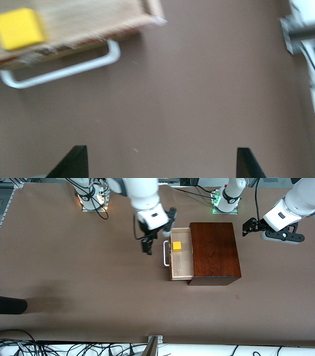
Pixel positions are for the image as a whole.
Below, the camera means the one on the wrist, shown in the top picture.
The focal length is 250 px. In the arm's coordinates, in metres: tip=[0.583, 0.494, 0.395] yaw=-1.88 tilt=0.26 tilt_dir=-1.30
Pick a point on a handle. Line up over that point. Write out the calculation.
Handle: pixel (61, 72)
Spot straight below the gripper: (134, 93)
Offset right in the picture ≈ -0.119 m
Offset up in the picture ≈ 0.051 m
Picture right, in the arm's axes = (cos(yaw), sin(yaw)) = (cos(-1.88), sin(-1.88)) = (-0.304, -0.953)
Picture up, in the arm's axes = (-sin(yaw), cos(yaw)) = (0.953, -0.304)
Move = offset right · picture right + offset up · picture up = -0.119 · (-0.304, -0.953) + 0.051 · (0.953, -0.304) = (0.085, 0.098) m
Goal = tip + move = (0.583, 0.494) + (0.085, 0.098) = (0.668, 0.592) m
Length of the move = √(0.085² + 0.098²) = 0.130 m
Lined up to begin with (within 0.02 m)? 0.130 ≥ 0.02, so no
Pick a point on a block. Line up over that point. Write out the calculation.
Block: pixel (16, 27)
Spot straight below the gripper: (134, 93)
Offset right in the picture ≈ -0.168 m
Offset up in the picture ≈ 0.113 m
Picture right, in the arm's axes = (cos(yaw), sin(yaw)) = (cos(-1.88), sin(-1.88)) = (-0.304, -0.953)
Picture up, in the arm's axes = (-sin(yaw), cos(yaw)) = (0.953, -0.304)
Move = offset right · picture right + offset up · picture up = -0.168 · (-0.304, -0.953) + 0.113 · (0.953, -0.304) = (0.159, 0.126) m
Goal = tip + move = (0.583, 0.494) + (0.159, 0.126) = (0.742, 0.620) m
Length of the move = √(0.159² + 0.126²) = 0.203 m
Lined up to begin with (within 0.02 m)? 0.203 ≥ 0.02, so no
